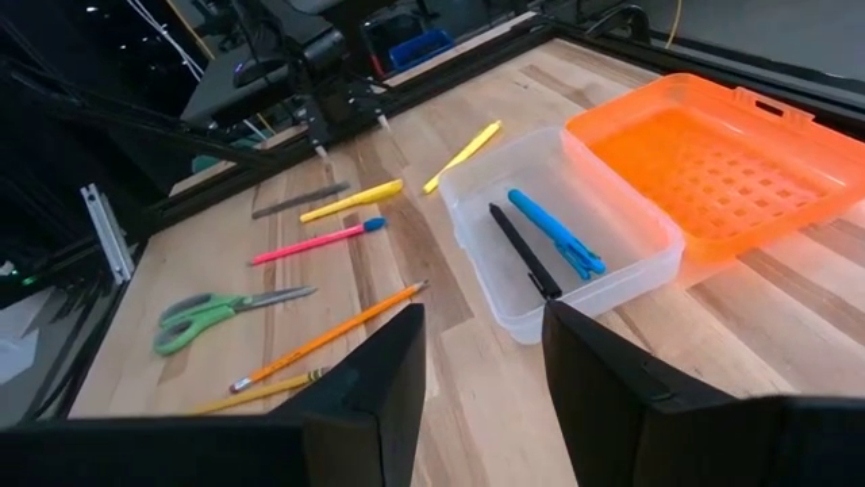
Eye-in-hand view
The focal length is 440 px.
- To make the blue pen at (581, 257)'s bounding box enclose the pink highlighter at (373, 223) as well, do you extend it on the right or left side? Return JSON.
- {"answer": "left"}
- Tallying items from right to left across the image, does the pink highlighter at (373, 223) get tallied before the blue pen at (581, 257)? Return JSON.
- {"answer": "no"}
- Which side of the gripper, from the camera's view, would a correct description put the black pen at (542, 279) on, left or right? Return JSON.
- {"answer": "right"}
